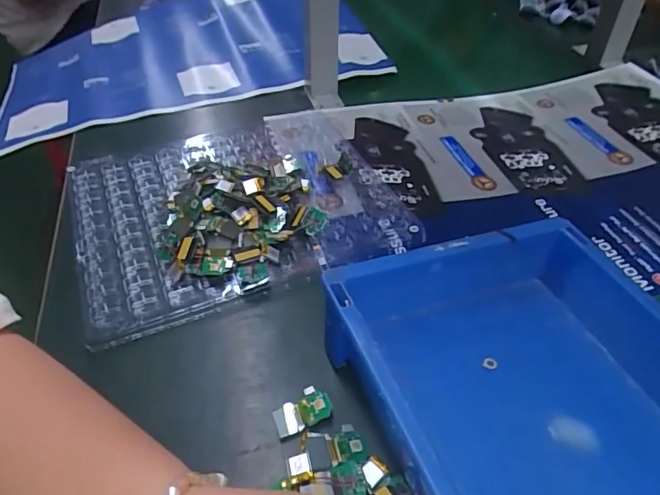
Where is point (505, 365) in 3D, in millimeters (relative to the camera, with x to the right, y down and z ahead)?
(125, 84, 356)

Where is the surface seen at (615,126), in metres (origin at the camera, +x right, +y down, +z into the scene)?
(0.373, -0.159, 0.656)

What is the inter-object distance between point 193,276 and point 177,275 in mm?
13

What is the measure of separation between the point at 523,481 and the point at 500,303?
14.9 cm

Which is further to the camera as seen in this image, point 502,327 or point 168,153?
point 168,153

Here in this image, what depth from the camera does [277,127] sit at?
0.62 metres

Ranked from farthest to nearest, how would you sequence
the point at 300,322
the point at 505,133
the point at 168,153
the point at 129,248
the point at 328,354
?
the point at 505,133 → the point at 168,153 → the point at 129,248 → the point at 300,322 → the point at 328,354

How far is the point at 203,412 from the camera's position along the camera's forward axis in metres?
0.34

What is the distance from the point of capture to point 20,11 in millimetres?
1257

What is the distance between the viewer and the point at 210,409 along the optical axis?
341mm

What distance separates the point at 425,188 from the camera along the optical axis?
1.738 ft

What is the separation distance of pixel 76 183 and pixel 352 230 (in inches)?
11.64

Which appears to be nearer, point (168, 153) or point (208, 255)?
point (208, 255)

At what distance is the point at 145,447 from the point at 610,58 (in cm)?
82.8

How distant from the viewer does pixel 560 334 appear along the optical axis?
0.38 meters

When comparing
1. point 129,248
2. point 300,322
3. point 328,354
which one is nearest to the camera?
point 328,354

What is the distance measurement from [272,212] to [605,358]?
0.960 feet

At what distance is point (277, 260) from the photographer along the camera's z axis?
43.1cm

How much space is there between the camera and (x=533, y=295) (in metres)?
0.41

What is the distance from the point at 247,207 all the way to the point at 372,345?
0.22 meters

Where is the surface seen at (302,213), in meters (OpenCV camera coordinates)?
(-0.026, -0.032, 0.464)

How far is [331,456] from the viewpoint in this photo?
311 millimetres
